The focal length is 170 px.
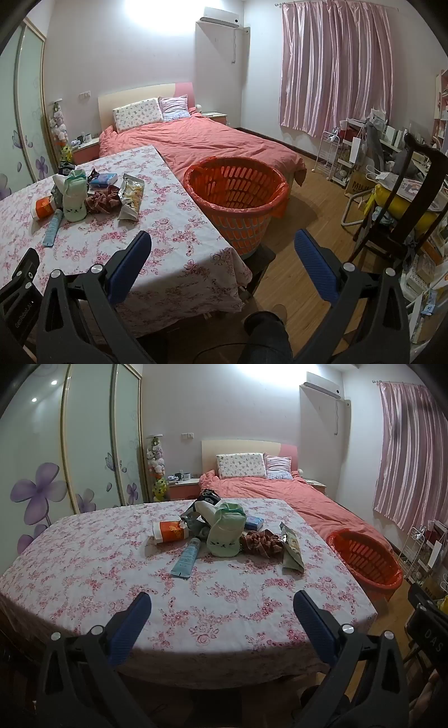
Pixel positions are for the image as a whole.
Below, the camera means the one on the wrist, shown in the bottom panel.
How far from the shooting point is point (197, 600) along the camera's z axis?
0.868 ft

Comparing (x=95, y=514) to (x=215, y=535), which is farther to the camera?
(x=95, y=514)

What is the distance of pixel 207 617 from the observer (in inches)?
9.37

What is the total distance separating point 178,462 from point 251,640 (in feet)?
8.442

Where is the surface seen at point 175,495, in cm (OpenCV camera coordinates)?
(-64.8, -69.7, 221.5)

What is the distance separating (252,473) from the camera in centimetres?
218.2

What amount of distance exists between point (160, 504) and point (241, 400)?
2362 millimetres

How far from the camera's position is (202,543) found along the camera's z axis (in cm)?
40.6

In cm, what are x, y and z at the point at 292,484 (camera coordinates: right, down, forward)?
(90.3, -81.8, 201.8)

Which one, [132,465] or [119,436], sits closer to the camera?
[119,436]

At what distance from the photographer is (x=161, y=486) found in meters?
2.235

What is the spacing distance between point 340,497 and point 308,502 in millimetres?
1998

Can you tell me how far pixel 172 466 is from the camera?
7.490ft

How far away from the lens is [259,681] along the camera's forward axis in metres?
0.231

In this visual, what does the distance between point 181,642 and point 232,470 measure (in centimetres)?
226.0

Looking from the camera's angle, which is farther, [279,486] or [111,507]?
[279,486]

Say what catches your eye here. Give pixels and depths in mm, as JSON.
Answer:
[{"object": "floral-clothed table", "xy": [84, 560], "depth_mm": 339}]

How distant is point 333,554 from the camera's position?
1.195ft
